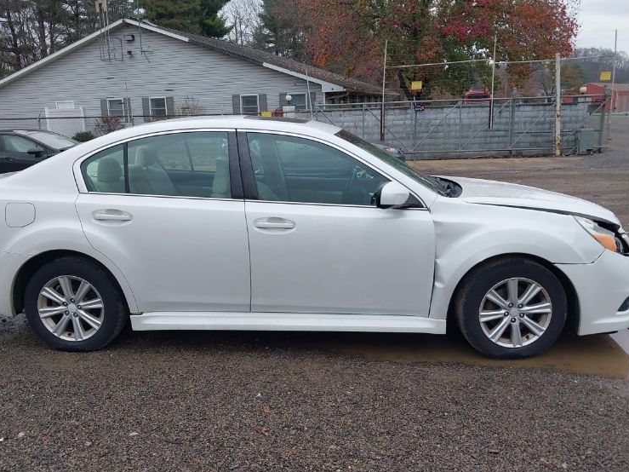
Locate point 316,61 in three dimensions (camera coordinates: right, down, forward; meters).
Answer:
(0.08, -8.83, 29.74)

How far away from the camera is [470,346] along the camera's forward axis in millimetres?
4270

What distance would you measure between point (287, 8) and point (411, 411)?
47.4 m

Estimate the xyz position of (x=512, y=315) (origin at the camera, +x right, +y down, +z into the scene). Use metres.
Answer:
(1.33, 0.53, 3.99)

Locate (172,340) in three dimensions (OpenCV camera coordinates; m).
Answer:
(-1.11, 0.81, 4.58)

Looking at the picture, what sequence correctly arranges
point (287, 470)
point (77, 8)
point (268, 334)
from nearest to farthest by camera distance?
point (287, 470) < point (268, 334) < point (77, 8)

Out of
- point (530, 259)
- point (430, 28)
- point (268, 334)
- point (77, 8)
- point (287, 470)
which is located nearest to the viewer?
point (287, 470)

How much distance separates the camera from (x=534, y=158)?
2032cm

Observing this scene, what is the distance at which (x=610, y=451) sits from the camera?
303cm

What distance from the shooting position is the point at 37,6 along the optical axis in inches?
1471

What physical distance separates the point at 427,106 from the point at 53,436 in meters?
20.3

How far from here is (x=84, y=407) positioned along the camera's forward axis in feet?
11.5

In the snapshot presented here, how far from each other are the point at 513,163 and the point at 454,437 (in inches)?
683

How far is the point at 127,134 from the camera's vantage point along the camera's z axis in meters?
4.27

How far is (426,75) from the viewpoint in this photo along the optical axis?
26121 millimetres

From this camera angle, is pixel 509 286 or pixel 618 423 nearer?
pixel 618 423

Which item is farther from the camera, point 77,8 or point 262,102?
point 77,8

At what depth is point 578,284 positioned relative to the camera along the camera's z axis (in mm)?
3921

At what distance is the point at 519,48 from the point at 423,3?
4.60m

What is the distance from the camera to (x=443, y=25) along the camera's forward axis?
24.3 meters

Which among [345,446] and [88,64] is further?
[88,64]

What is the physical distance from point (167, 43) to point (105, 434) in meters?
24.1

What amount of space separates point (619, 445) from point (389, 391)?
1261 millimetres
